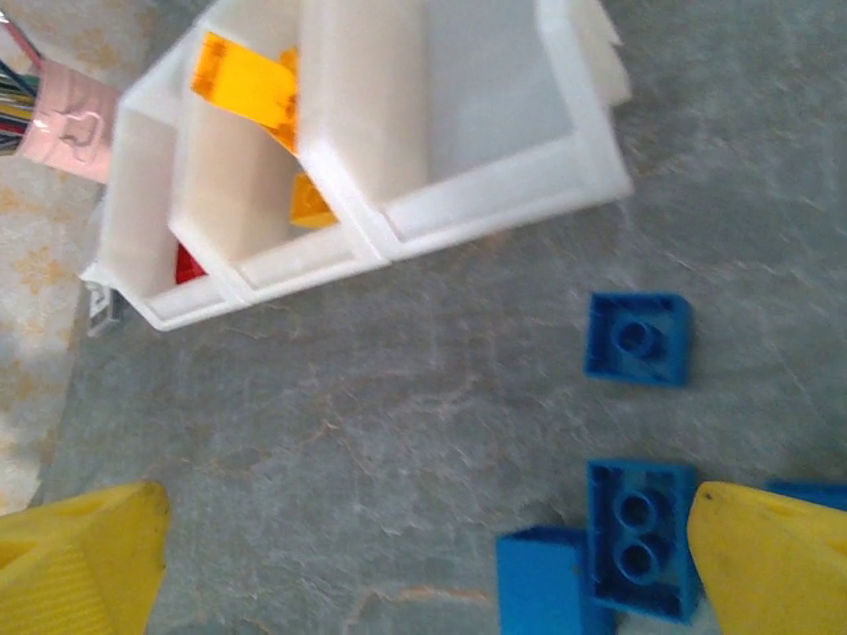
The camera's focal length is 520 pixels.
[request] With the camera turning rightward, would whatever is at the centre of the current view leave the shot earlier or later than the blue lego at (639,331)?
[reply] earlier
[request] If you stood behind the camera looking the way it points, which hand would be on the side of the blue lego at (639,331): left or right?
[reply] right
